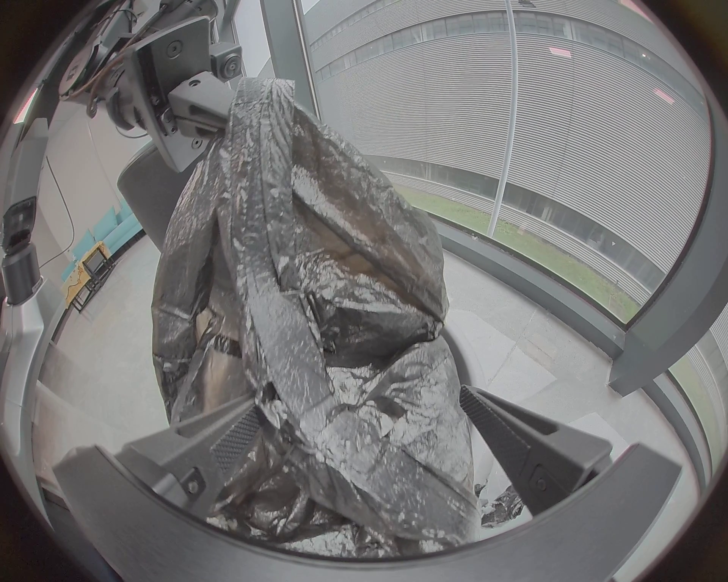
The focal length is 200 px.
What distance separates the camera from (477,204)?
49.5cm
